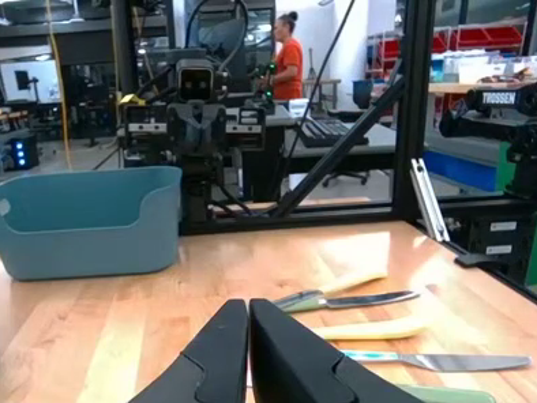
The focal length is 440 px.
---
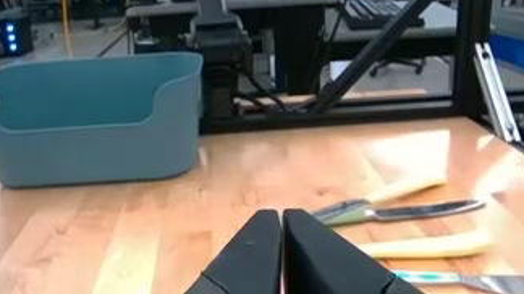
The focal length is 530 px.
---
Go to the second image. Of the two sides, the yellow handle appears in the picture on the right.
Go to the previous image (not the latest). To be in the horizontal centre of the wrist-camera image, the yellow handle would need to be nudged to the left.
